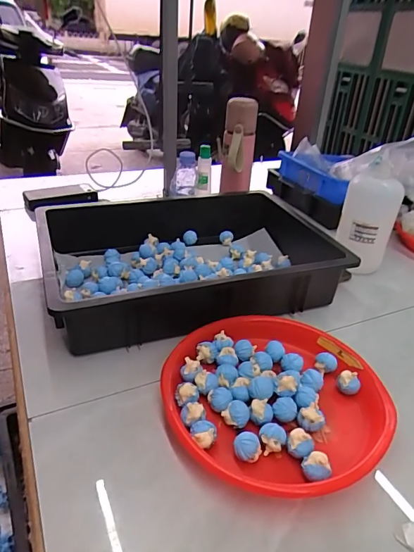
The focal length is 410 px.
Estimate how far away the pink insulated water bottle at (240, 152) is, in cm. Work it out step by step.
Endpoints: (243, 97), (233, 192)
Physical span ≈ 20.0 cm
Span in pixels = √((243 − 233)² + (192 − 97)²) = 96 px
Distance = focal length × physical span ÷ span in pixels = 410 × 20.0 ÷ 96 = 85.4 cm
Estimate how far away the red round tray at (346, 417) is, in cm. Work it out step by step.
Endpoints: (162, 405), (395, 407)
Physical span ≈ 27.3 cm
Span in pixels = √((395 − 162)² + (407 − 405)²) = 233 px
Distance = focal length × physical span ÷ span in pixels = 410 × 27.3 ÷ 233 = 48.0 cm
